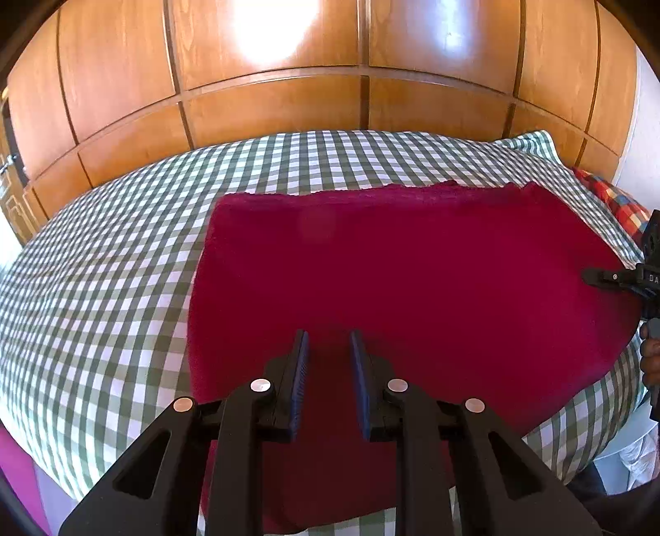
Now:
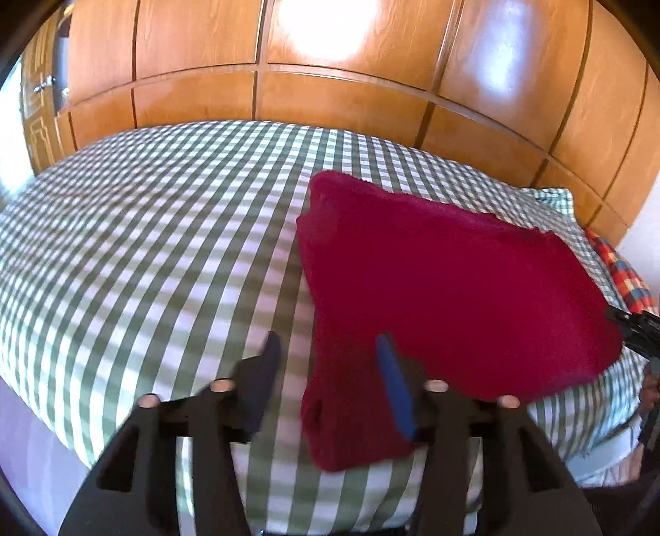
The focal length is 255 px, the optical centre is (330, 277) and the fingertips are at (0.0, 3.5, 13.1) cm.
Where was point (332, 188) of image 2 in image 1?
[229, 214]
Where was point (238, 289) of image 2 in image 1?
[150, 351]
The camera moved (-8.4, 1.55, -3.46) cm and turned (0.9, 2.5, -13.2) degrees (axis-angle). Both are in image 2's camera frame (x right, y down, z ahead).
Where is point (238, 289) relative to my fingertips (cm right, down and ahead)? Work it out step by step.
In image 1: (150, 351)
Lens distortion: too large to triangulate
Depth by eye ≈ 18.5 cm
Right of the camera ≈ -7.0 cm
Down from the camera ≈ 1.0 cm
Offset = (right, down, depth) − fingertips = (-7.0, 1.0, 18.5) − (0.0, 3.5, 13.1) = (-7.0, -2.5, 5.4) cm
If I closed now, would that point be between the fingertips? no
